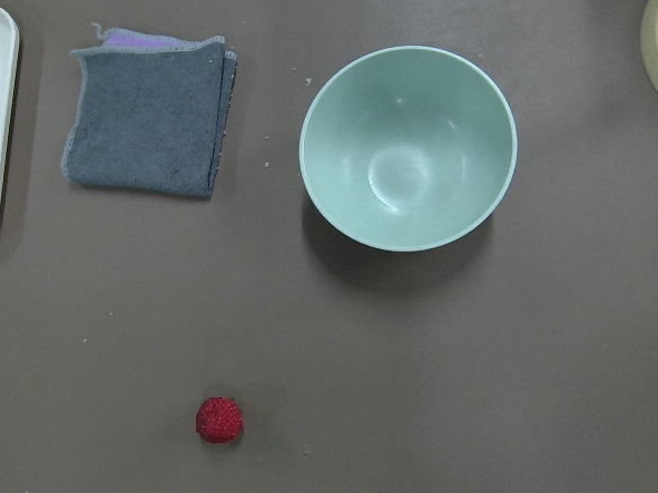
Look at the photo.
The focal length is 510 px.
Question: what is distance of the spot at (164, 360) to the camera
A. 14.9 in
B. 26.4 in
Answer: A

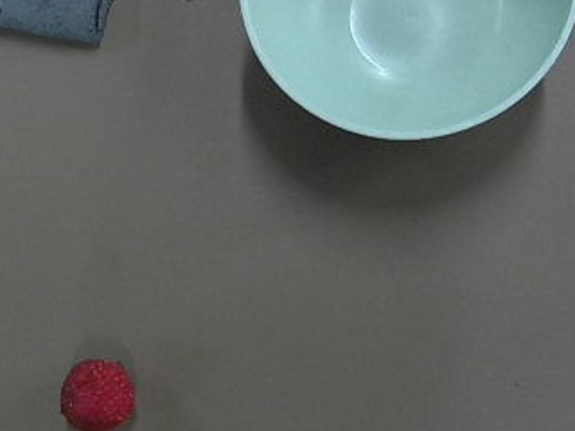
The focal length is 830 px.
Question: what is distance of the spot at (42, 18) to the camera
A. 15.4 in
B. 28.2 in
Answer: A

